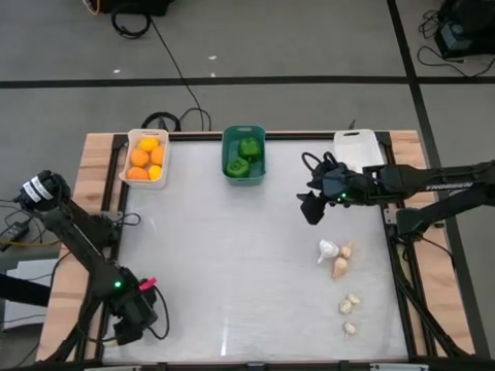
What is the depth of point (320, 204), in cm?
78.1
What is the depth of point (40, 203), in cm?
68.4
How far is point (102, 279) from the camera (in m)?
0.70
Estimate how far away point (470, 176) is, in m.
0.66
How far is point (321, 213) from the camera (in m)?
0.78
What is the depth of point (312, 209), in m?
0.77
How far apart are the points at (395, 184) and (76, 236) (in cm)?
65.7
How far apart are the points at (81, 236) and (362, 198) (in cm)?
59.6
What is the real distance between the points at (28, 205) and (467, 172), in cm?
89.7
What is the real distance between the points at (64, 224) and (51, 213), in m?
0.03
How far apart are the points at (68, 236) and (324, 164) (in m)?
0.57
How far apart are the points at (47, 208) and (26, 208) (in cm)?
5.8
